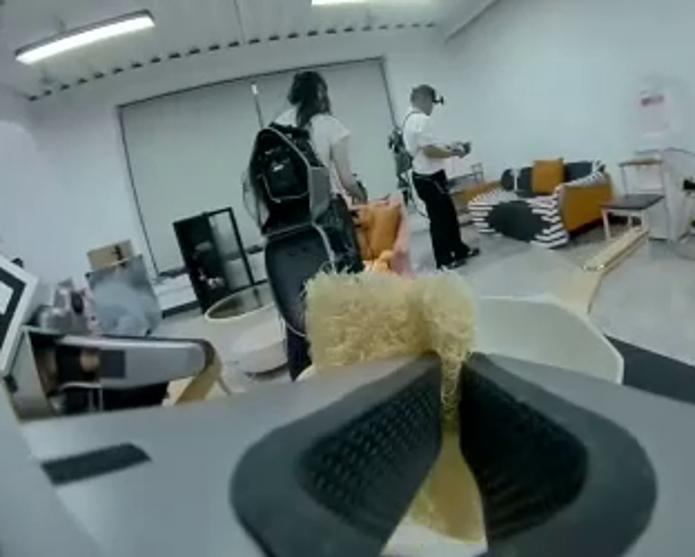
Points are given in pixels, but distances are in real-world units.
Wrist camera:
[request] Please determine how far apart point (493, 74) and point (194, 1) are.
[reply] 3.31m
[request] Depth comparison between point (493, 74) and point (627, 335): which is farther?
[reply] point (493, 74)
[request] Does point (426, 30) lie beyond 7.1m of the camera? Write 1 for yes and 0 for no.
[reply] 0
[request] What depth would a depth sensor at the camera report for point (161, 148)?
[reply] 3.81m
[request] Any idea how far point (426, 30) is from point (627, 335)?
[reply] 4.53m
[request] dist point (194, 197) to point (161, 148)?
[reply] 0.70m
